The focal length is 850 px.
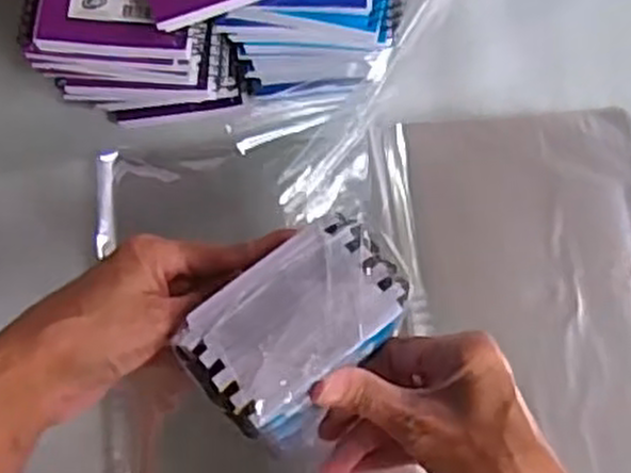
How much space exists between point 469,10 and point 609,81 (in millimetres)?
102

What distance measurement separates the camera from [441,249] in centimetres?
50.7

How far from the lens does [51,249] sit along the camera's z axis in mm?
515

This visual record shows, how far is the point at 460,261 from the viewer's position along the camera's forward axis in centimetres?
50.7

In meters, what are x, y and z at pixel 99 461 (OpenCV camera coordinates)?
(-0.123, 0.128, 0.474)

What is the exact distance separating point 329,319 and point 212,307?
0.051 m

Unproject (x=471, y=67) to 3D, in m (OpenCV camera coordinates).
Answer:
(0.098, -0.106, 0.538)

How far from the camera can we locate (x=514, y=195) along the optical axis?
1.701 feet

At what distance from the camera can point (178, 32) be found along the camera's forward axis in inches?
17.34

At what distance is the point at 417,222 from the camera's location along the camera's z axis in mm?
512

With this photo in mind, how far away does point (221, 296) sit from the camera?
365 mm

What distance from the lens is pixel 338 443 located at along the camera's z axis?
412mm

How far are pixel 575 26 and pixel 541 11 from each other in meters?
0.024

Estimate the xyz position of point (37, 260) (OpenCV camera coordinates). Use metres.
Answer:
(-0.171, 0.015, 0.515)

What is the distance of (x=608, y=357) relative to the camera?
494 millimetres
